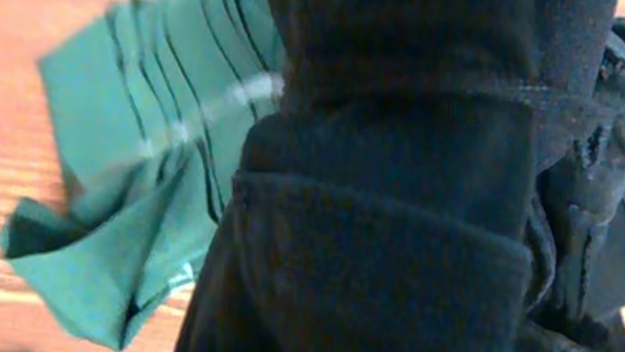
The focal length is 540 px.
Comparing the spot at pixel 421,97 and the spot at pixel 253,88, the smaller distance from the camera belongs to the spot at pixel 421,97.
The depth offset of the spot at pixel 195,141 relative to the spot at pixel 457,10 is 219 millimetres.
When the spot at pixel 270,35 and the spot at pixel 368,346 are compared by distance to the camera, the closer is the spot at pixel 368,346.
Along the camera's viewing axis, the spot at pixel 22,326 is 319 millimetres out.
